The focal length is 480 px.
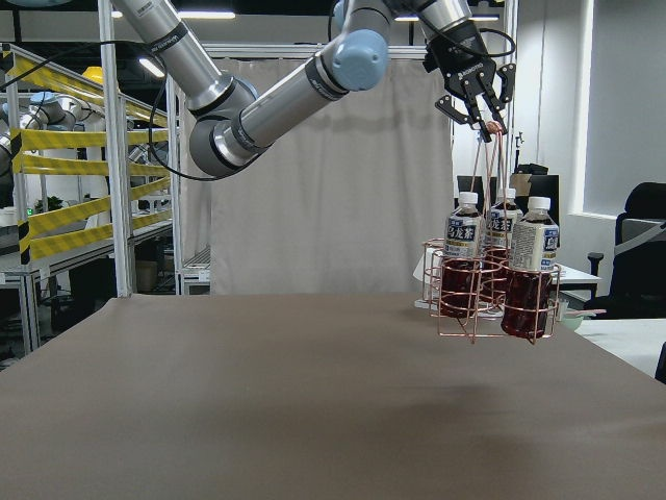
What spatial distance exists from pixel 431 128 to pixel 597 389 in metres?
1.453

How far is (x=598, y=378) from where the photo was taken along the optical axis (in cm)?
86.6

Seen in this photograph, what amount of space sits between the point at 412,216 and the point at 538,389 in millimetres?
1329

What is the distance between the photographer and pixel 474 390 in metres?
0.822

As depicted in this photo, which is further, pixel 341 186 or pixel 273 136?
pixel 341 186

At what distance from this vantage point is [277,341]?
3.529 feet

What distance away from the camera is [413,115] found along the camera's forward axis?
6.744 ft

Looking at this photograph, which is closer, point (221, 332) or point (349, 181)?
point (221, 332)

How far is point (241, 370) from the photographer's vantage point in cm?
91.7

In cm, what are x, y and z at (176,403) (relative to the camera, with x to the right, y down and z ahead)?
(-25.7, 25.2, 78.2)

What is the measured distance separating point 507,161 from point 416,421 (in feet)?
3.245

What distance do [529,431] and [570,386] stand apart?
19.8 centimetres

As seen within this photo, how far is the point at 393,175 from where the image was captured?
2085 mm

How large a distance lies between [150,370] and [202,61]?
1.982 ft

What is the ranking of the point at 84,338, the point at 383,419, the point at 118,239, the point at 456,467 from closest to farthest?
the point at 456,467
the point at 383,419
the point at 84,338
the point at 118,239

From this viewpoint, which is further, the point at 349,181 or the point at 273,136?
the point at 349,181

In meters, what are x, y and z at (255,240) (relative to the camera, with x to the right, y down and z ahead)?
(-0.341, -0.036, 2.082)

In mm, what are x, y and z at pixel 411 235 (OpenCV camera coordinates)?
(339, -55, 2109)

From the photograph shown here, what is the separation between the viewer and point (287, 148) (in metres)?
2.053

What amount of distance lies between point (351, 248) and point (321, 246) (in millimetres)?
133

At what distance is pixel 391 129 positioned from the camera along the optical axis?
2.062 metres

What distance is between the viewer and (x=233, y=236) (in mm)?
2080

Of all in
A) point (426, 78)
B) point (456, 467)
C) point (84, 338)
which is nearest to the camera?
point (456, 467)
